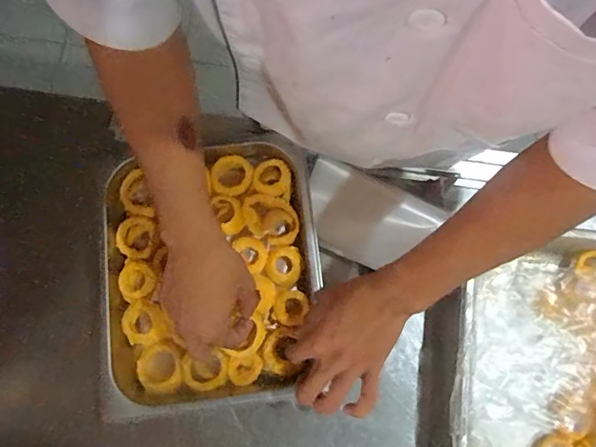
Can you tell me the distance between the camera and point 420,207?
1.990ft

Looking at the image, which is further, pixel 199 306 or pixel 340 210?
pixel 340 210

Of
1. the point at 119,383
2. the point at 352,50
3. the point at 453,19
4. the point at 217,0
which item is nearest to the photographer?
the point at 453,19

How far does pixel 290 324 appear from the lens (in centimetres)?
55.3

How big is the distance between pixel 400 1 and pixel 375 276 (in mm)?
268

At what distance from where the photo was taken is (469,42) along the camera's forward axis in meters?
0.262

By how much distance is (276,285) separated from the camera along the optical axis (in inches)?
22.54

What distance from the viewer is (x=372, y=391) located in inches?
18.51

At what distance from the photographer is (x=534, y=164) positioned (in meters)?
0.360

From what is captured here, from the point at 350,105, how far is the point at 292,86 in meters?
0.052

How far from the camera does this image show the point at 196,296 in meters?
0.452

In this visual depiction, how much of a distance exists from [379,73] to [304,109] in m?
0.105

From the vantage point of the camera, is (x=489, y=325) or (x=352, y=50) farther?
(x=489, y=325)

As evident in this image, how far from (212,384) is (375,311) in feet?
0.769

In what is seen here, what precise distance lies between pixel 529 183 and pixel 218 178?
371mm

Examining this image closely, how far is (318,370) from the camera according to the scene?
0.459 metres

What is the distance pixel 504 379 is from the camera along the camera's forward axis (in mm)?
570

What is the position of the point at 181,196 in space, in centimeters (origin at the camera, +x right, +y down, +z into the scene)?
(-10.7, -2.6, 43.4)

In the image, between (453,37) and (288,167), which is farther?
(288,167)

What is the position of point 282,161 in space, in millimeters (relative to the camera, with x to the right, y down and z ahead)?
(-18, -81, 604)

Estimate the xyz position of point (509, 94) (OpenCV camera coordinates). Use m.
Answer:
(0.135, -0.082, 0.285)

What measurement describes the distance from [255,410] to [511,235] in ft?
1.231

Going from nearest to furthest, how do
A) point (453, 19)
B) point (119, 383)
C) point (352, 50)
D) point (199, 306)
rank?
1. point (453, 19)
2. point (352, 50)
3. point (199, 306)
4. point (119, 383)
